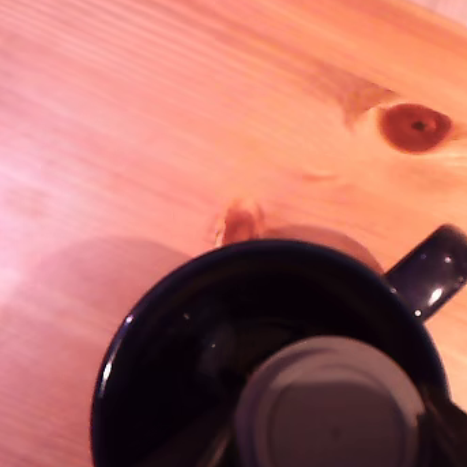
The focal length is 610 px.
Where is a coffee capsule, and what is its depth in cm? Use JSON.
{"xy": [330, 447], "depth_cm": 10.3}
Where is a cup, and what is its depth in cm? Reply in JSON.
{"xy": [140, 330], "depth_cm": 14.2}
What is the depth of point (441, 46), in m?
0.26
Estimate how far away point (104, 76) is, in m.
0.25
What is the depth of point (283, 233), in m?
0.24
